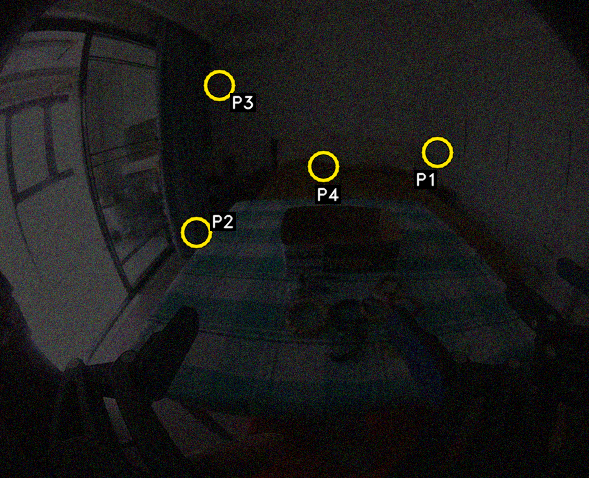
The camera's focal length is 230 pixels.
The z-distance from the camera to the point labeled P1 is 8.0 ft.
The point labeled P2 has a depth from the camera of 6.6 ft.
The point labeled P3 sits 7.4 ft from the camera.
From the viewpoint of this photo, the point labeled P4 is 7.8 ft away.
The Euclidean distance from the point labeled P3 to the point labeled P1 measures 9.8 ft.
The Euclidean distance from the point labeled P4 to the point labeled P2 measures 4.9 ft.
